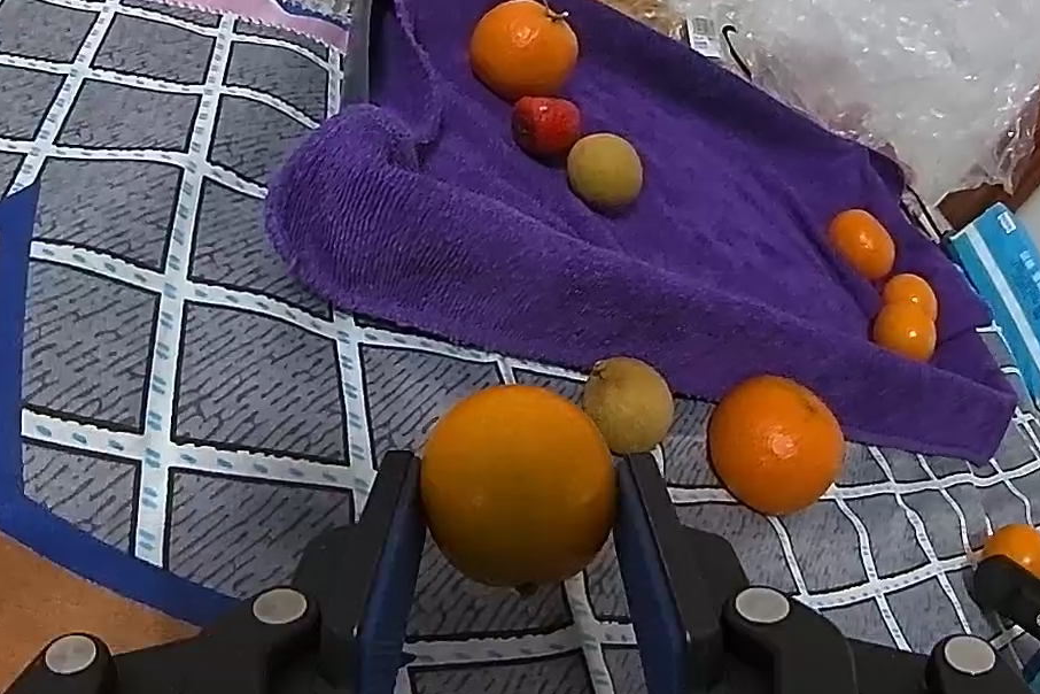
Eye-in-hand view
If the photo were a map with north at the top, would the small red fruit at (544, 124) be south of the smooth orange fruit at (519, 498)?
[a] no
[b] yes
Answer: a
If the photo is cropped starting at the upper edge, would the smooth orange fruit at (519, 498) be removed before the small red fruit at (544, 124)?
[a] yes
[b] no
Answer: b
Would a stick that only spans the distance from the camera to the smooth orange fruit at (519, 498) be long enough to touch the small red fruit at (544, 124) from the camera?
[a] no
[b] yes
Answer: a
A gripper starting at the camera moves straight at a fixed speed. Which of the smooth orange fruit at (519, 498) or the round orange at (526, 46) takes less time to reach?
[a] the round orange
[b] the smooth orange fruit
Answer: b
